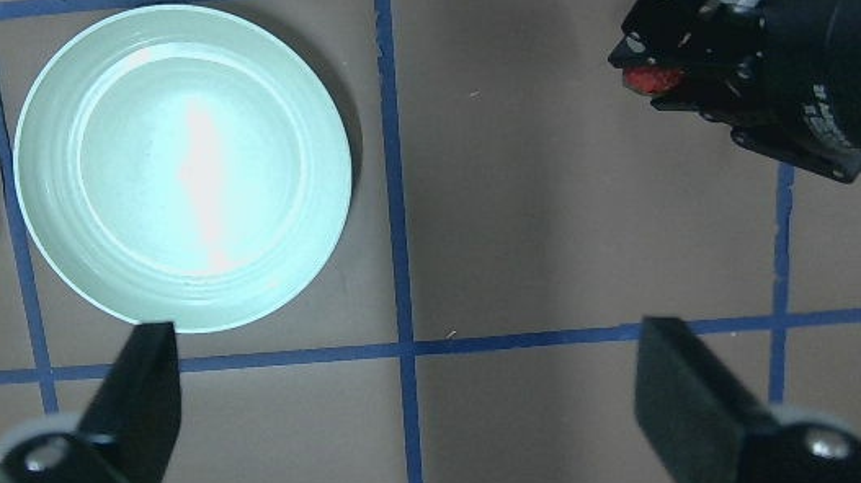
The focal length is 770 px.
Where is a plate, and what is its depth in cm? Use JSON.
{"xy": [185, 302], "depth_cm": 47.6}
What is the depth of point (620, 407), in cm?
50.3
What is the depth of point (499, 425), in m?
0.51
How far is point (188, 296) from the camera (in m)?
0.48
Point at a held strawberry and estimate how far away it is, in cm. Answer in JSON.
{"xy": [655, 79], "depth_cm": 36.2}
